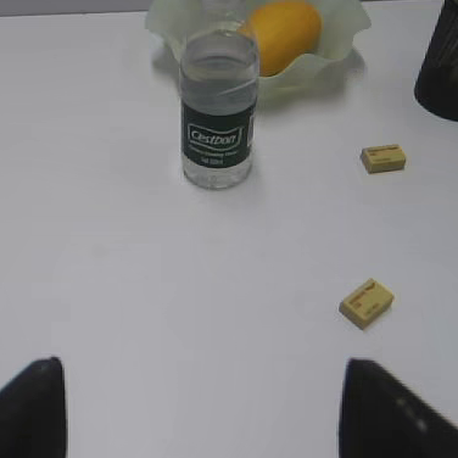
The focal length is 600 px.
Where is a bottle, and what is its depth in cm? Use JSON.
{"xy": [218, 65], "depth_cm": 40.6}
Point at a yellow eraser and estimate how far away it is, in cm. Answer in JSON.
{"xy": [370, 300], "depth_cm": 39.5}
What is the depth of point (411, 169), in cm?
50.6
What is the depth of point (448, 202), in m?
0.478
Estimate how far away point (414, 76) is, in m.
0.607
